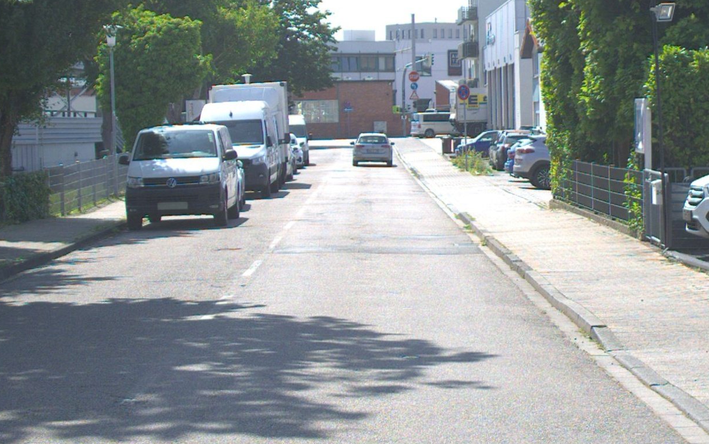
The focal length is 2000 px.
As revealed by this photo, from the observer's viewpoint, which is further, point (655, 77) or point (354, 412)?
point (655, 77)

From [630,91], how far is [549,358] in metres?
17.5

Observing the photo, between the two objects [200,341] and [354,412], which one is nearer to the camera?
[354,412]

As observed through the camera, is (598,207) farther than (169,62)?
No

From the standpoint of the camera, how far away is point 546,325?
18008 millimetres

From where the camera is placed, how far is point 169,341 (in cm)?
1652

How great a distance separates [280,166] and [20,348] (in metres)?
36.5

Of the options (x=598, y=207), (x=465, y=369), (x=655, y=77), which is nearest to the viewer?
(x=465, y=369)

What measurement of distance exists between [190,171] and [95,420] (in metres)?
25.8

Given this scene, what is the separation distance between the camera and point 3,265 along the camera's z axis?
26.6 m

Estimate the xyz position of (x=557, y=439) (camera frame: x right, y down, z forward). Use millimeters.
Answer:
(1119, 1185, 10965)

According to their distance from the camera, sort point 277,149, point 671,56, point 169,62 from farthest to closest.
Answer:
point 169,62 > point 277,149 > point 671,56

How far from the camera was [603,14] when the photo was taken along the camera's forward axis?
109 feet

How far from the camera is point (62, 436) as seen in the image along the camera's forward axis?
36.7 feet

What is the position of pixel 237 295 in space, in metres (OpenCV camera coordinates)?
(-1.23, 0.77, 21.10)

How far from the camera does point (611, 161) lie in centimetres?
3525

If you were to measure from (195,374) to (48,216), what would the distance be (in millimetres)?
25838

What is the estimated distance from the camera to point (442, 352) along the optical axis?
1555 cm

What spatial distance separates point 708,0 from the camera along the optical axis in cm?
3006

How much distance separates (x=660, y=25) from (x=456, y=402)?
2001 centimetres

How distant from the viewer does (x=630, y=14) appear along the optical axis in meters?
31.8

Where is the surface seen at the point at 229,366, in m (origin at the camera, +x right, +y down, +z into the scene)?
(-0.90, 1.03, 14.44)

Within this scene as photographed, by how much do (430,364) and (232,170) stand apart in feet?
76.6
